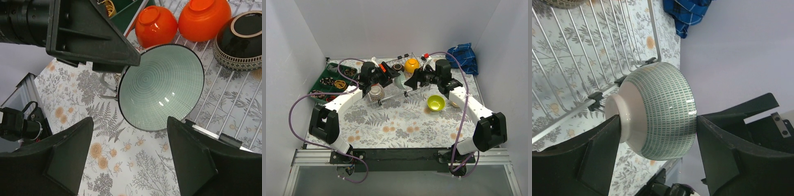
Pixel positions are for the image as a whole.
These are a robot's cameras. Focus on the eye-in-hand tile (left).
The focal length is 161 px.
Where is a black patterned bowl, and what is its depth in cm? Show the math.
Location: (241, 40)
Opposite edges: (237, 15), (237, 69)
Size in pixels = 69 - 15 = 54 px
True size: about 9.2 cm
Depth = focal length * true size / size in pixels = 161 * 9.2 / 54 = 27.4 cm
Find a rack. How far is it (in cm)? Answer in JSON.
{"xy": [229, 102], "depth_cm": 33.0}
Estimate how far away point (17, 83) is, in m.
0.725
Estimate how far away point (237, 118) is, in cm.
31.4
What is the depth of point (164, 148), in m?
0.356
